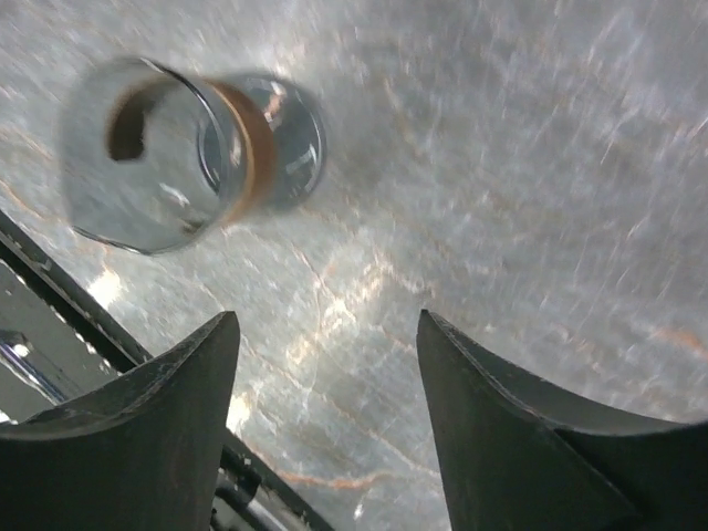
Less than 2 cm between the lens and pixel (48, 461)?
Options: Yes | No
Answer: No
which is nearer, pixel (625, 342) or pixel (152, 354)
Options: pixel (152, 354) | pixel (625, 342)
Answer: pixel (625, 342)
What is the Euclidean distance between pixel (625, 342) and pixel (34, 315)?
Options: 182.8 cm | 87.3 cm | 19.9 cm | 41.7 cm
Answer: 41.7 cm
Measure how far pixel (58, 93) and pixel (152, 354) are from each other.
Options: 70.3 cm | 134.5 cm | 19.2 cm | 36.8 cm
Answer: 19.2 cm
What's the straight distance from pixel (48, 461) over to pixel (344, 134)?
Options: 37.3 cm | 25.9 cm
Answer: 25.9 cm
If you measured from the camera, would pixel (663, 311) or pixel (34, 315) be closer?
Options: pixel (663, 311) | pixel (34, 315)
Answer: pixel (663, 311)
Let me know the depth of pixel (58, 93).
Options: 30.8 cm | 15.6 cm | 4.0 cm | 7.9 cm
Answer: 30.8 cm
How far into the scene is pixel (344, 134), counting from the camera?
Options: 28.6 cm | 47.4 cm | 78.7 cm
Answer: 28.6 cm
